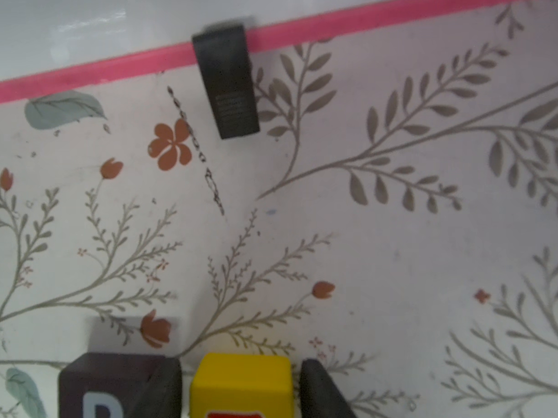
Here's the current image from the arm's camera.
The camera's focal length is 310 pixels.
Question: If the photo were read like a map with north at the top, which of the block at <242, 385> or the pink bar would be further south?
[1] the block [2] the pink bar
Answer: [1]

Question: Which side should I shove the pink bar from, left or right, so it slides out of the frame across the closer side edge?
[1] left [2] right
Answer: [2]

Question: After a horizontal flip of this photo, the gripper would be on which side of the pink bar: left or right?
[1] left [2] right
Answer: [1]

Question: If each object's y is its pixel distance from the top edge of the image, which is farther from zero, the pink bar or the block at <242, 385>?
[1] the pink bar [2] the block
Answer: [2]

